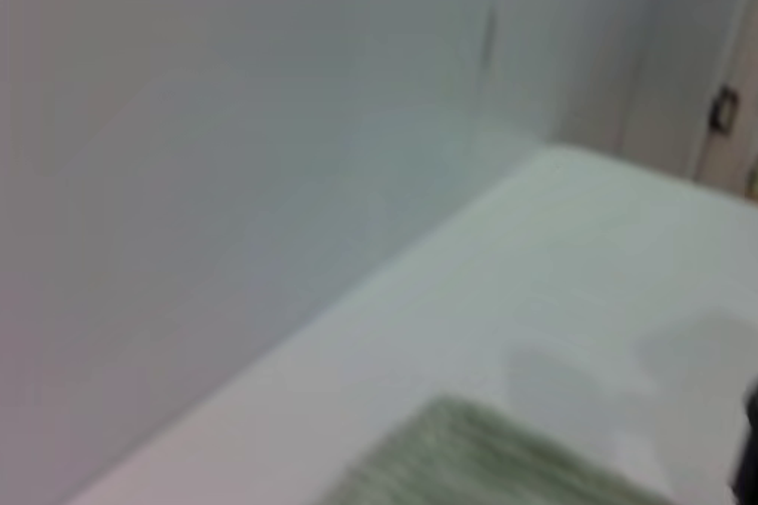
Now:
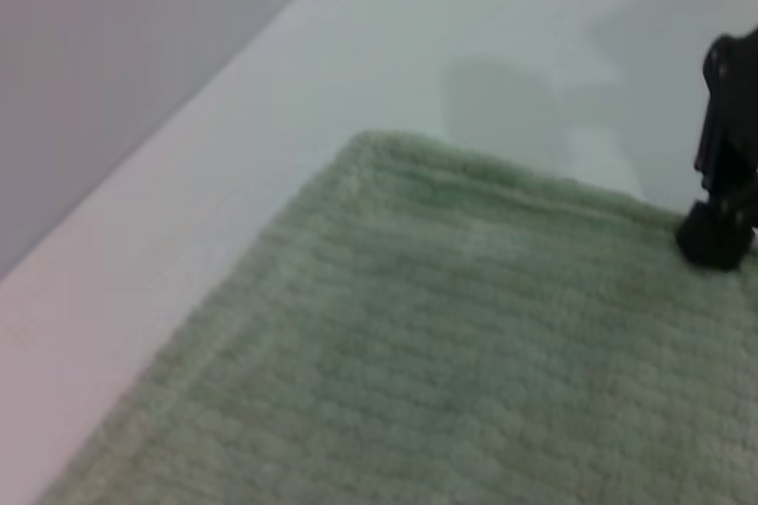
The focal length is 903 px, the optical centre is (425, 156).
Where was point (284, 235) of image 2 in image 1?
[368, 474]
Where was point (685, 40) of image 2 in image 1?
[722, 371]
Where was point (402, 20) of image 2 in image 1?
[479, 301]
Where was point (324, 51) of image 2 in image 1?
[412, 315]
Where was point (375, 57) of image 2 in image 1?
[454, 329]
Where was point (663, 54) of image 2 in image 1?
[702, 379]
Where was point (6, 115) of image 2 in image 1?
[172, 324]
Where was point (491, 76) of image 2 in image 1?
[553, 367]
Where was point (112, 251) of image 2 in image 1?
[218, 458]
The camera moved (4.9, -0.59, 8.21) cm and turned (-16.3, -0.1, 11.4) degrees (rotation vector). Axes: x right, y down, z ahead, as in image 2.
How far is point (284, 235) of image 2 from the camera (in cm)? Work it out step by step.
In image 1: (368, 474)
Lens distortion: small
Without the rotation = (368, 474) rotated by (16.3, 0.1, -11.4) degrees = (408, 211)
Shift in x = 408 - 284 = 124 px
Pixels from centre = 408 - 425 = -17 px
Depth = (focal length * move right - pixels from centre * move ahead) / shift = (903 * 4.9 - (-17) * 8.21) / 124 = (4424.7 - (-139.57)) / 124 = 4564.27 / 124 = 36.8 cm
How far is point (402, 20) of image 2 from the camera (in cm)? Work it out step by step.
In image 1: (479, 301)
Lens distortion: small
Without the rotation = (479, 301) rotated by (16.3, 0.1, -11.4) degrees = (482, 30)
Shift in x = 482 - 402 = 80 px
Pixels from centre = 482 - 425 = 57 px
Depth = (focal length * move right - pixels from centre * move ahead) / shift = (903 * 4.9 - 57 * 8.21) / 80 = (4424.7 - 467.97) / 80 = 3956.73 / 80 = 49.5 cm
